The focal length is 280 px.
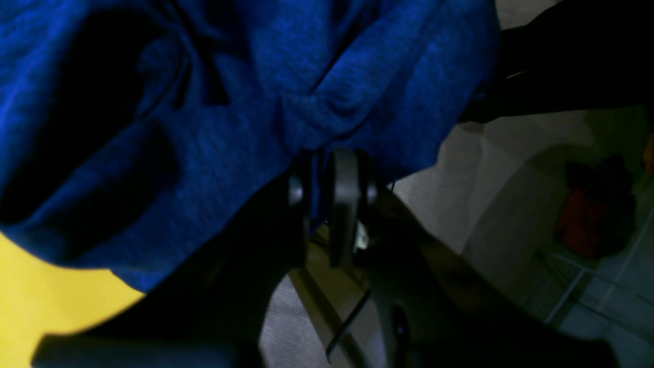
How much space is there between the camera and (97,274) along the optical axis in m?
0.123

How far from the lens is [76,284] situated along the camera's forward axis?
4.75 inches

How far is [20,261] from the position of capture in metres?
0.114

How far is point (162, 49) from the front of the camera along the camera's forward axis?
0.371 feet

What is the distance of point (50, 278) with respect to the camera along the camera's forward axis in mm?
118

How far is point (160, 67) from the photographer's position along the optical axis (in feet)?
0.372

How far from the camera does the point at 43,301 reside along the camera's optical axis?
0.118 m

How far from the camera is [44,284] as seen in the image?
0.384 feet

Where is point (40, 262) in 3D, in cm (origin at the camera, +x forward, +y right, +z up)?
(11.6, -12.5, -3.2)

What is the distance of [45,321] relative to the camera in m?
0.119
